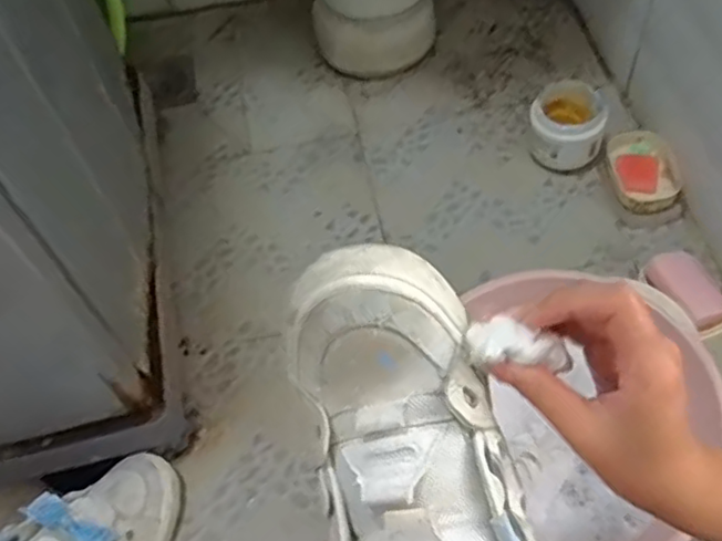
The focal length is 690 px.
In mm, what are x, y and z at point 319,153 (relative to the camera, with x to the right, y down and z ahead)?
(-55, -170, 1058)

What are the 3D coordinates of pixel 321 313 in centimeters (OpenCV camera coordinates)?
(-1.6, 2.0, 31.2)

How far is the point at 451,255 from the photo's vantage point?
0.931m

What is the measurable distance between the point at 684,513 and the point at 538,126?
2.295ft

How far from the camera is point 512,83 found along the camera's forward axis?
1.086m

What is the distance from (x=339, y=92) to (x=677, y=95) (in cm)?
49.5

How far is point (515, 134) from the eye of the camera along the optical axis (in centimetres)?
101.6

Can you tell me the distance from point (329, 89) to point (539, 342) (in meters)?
0.851

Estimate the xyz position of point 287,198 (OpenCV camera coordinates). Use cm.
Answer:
(-9.7, -9.7, 100.2)

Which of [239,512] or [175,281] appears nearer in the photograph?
[239,512]

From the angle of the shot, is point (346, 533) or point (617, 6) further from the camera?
point (617, 6)

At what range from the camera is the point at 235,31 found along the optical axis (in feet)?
3.929

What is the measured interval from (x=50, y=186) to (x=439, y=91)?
0.669 m

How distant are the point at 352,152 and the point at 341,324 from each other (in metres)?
0.746

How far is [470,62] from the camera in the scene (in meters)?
1.134

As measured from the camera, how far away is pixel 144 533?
698mm

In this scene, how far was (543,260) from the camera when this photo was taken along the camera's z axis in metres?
0.913

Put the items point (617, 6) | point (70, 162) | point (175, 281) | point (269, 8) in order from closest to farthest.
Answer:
point (70, 162)
point (175, 281)
point (617, 6)
point (269, 8)

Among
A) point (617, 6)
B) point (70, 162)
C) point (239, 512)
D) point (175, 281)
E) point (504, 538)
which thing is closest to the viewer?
point (504, 538)

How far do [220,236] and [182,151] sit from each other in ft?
0.670

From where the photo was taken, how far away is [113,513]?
69.4 cm

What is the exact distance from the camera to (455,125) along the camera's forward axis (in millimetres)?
1052

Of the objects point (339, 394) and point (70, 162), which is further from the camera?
point (70, 162)
